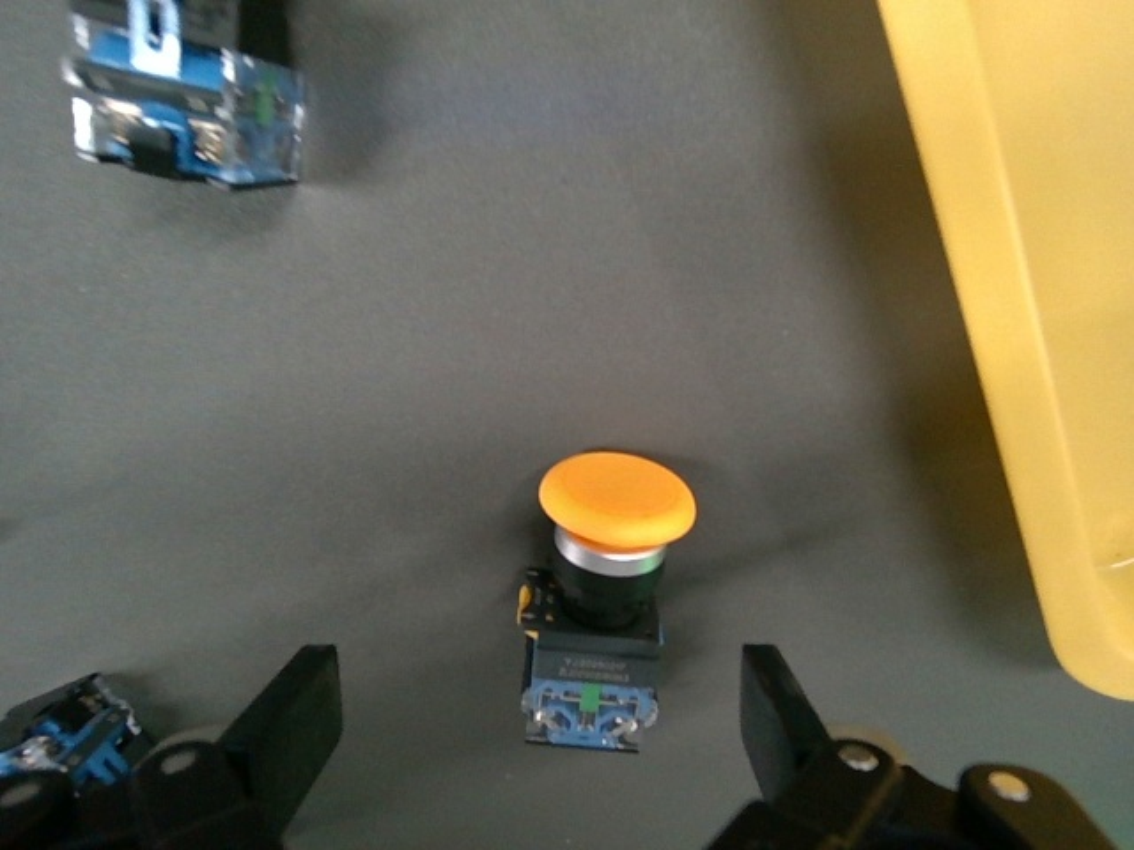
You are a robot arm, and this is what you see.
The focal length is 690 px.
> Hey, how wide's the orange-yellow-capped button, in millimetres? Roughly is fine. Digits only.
38
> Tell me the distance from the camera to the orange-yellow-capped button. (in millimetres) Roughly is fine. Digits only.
171
